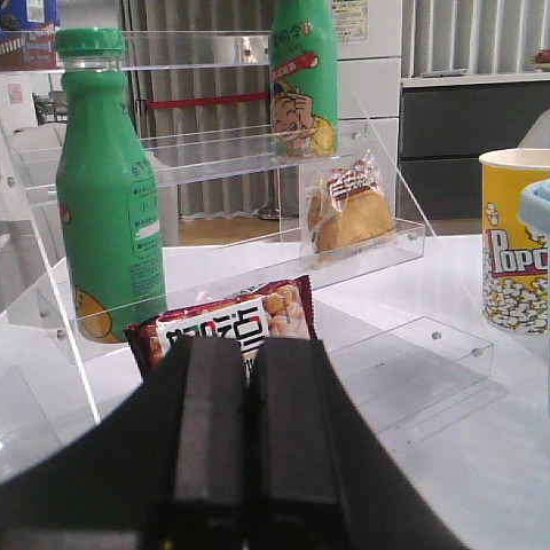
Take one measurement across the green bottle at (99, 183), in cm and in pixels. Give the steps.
Physical size ≈ 6.4 cm
Edges: (56, 189), (155, 177)
Size in pixels = √((155 - 56)² + (189 - 177)²) = 100 px
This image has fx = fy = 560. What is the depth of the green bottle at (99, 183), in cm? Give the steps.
Distance from the camera = focal length · physical size / size in pixels = 560 · 6.4 / 100 = 35.8 cm
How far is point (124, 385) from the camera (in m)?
0.53
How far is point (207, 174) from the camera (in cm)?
48.3
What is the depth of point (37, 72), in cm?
46.0
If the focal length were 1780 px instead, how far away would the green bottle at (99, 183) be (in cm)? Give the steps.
Distance from the camera = focal length · physical size / size in pixels = 1780 · 6.4 / 100 = 113.9 cm
